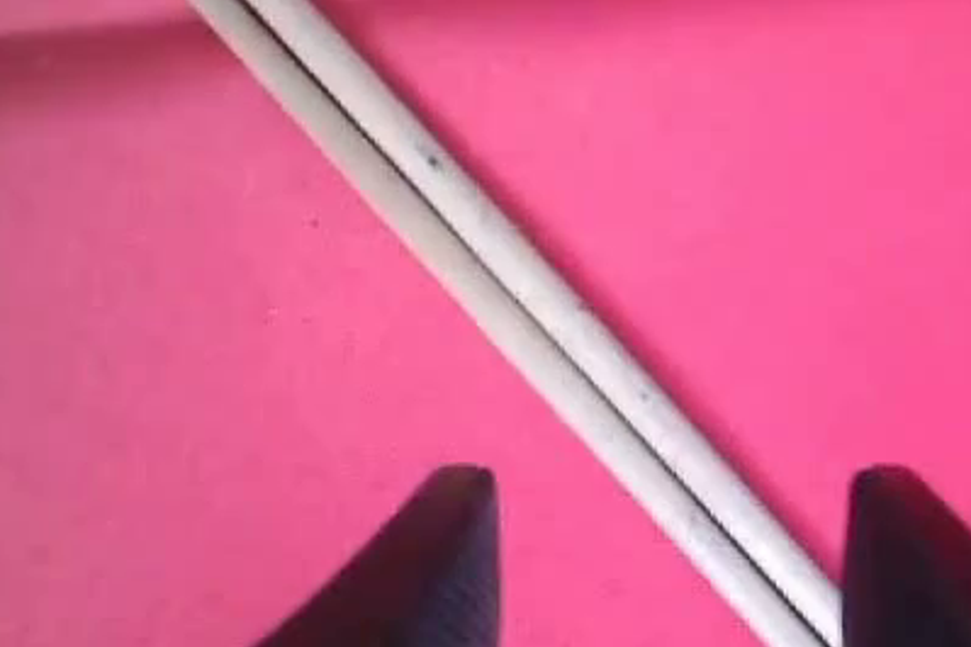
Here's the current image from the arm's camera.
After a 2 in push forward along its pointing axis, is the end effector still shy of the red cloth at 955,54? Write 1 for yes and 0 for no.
1

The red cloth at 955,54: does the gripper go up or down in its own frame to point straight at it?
up

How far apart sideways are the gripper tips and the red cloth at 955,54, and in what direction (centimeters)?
4.4 cm to the right

